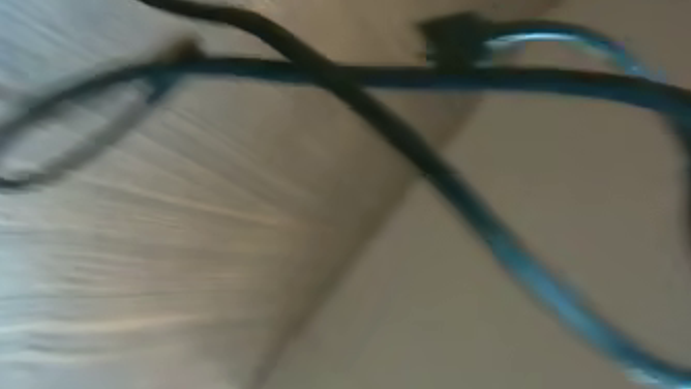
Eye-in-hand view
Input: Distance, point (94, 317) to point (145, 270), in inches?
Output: 2 inches.
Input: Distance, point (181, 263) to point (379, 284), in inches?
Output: 17 inches.
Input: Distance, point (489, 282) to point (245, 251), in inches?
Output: 15 inches.
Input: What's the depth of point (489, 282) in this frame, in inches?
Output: 34 inches.
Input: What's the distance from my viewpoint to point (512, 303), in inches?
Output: 33 inches.
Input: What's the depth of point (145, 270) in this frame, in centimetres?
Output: 45 centimetres.
